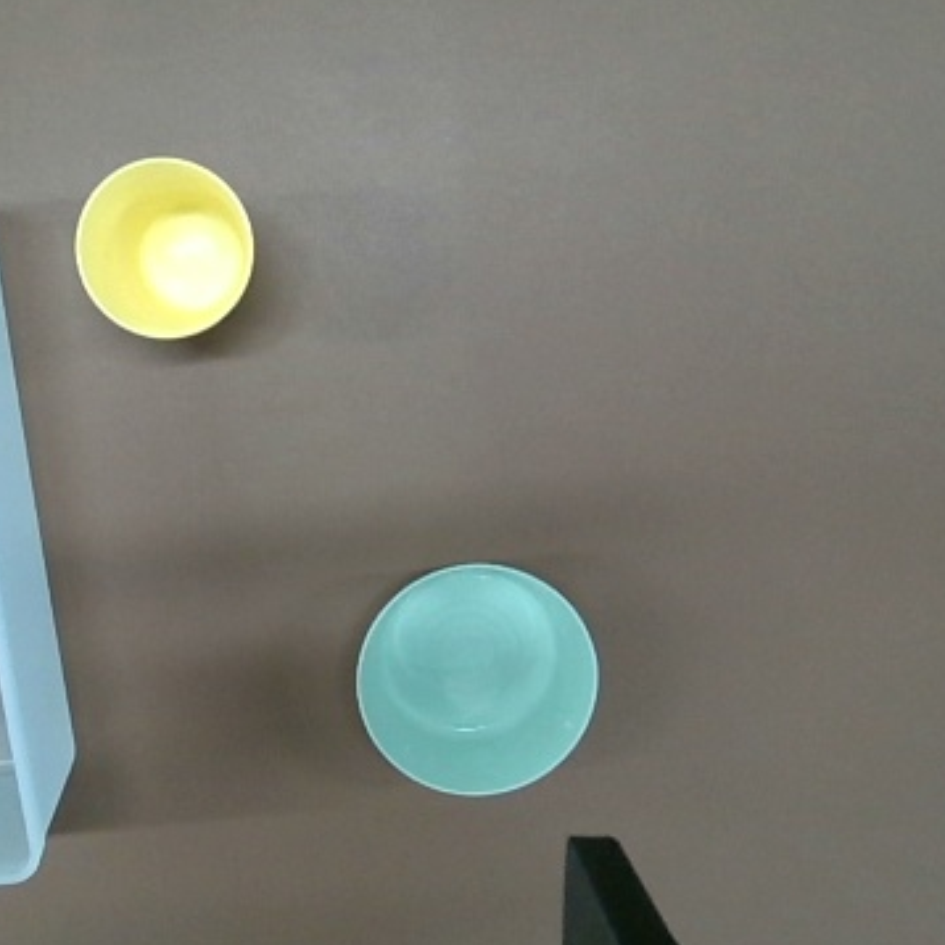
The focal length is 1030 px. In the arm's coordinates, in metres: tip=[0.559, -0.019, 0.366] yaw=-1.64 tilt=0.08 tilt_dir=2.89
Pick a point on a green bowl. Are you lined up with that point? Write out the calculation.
Green bowl: pixel (479, 666)
Spot straight below the gripper: (323, 463)
Error right in the picture ≈ 0.082 m
Error up in the picture ≈ -0.115 m
Picture right, in the arm's axes = (cos(yaw), sin(yaw)) = (cos(-1.64), sin(-1.64)) = (-0.069, -0.998)
Picture up, in the arm's axes = (-sin(yaw), cos(yaw)) = (0.998, -0.069)
Move = error right · picture right + error up · picture up = 0.082 · (-0.069, -0.998) + (-0.115) · (0.998, -0.069) = (-0.120, -0.074) m
Target = tip + move = (0.559, -0.019) + (-0.120, -0.074) = (0.439, -0.093) m
Distance to move = √((-0.120)² + (-0.074)²) = 0.141 m
Lined up (within 0.02 m)? 0.141 ≥ 0.02, so no
